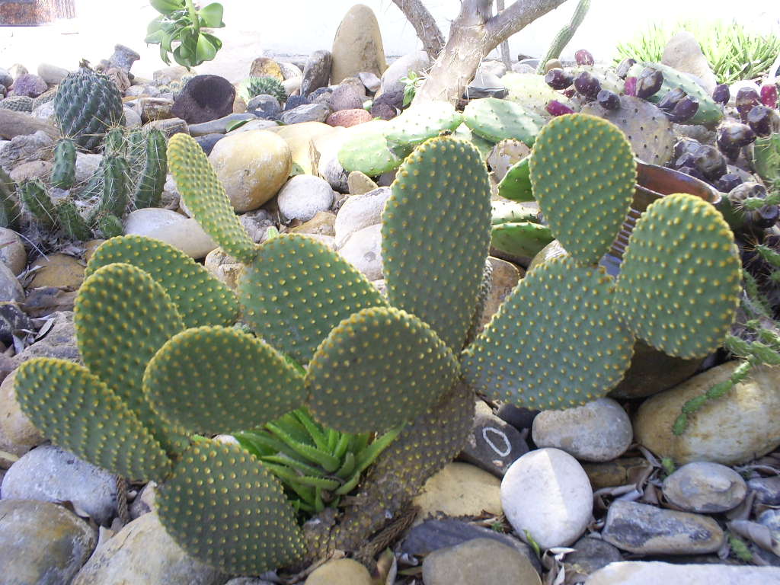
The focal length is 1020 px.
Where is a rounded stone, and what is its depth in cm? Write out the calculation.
Location: (586, 430)
Endpoints: (532, 429), (632, 430)
Size in the image = sqrt((632 - 532)^2 + (430 - 429)^2) = 100 px
Actual size ≈ 7.3 cm
Distance = focal length * actual size / size in the image = 1020 * 7.3 / 100 = 74.5 cm
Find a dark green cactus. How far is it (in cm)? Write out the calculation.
Location: (87, 107)
Endpoints: (86, 67), (89, 150)
Size in the image = sqrt((89 - 86)^2 + (150 - 67)^2) = 83 px
Actual size ≈ 12.7 cm
Distance = focal length * actual size / size in the image = 1020 * 12.7 / 83 = 156.1 cm
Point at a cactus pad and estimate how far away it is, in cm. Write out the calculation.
Location: (445, 238)
Endpoints: (436, 333), (442, 136)
Size in the image = sqrt((442 - 436)^2 + (333 - 136)^2) = 197 px
Actual size ≈ 12.3 cm
Distance = focal length * actual size / size in the image = 1020 * 12.3 / 197 = 63.7 cm
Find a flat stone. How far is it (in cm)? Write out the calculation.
Location: (659, 529)
Endpoints: (605, 523), (723, 539)
Size in the image = sqrt((723 - 605)^2 + (539 - 523)^2) = 119 px
Actual size ≈ 7.9 cm
Distance = focal length * actual size / size in the image = 1020 * 7.9 / 119 = 67.7 cm
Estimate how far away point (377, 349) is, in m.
0.580
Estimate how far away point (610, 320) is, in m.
0.609
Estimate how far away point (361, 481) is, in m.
0.703
